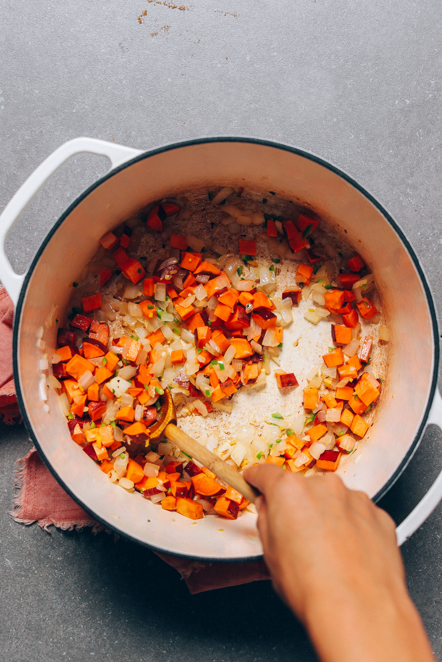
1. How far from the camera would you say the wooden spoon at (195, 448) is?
359mm.
